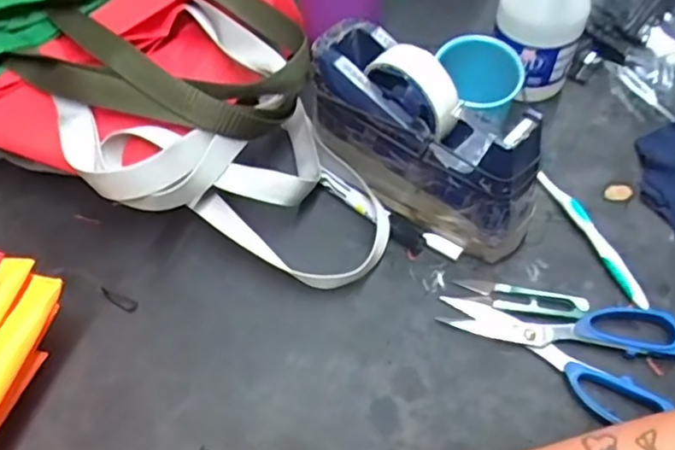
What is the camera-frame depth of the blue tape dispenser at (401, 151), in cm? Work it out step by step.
Edge pixels: (313, 77), (534, 200)
Real span across the view ~ 20.5 cm
Apparent span = sqrt((534 - 313)**2 + (200 - 77)**2) = 253 px
Focal length ~ 600 px
Distance = focal length * real span / apparent span = 600 * 20.5 / 253 = 48.6 cm
